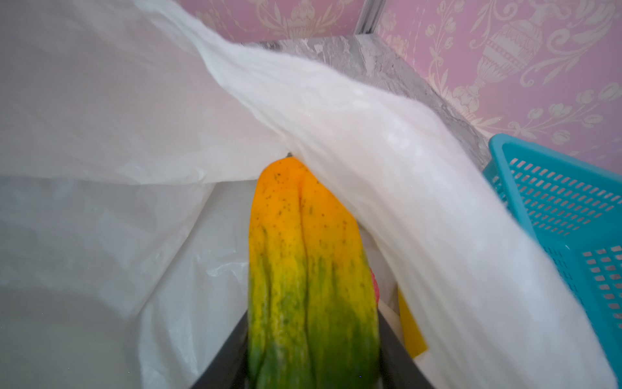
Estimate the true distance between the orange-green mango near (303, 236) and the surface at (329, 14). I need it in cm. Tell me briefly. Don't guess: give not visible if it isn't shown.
About 62 centimetres.

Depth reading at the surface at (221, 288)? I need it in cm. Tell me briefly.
20 centimetres or so.

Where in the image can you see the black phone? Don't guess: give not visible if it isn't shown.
not visible

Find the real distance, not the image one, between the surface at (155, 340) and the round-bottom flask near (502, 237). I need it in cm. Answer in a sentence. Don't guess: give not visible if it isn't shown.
not visible

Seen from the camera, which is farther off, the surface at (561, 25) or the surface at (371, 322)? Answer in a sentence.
That would be the surface at (561, 25).

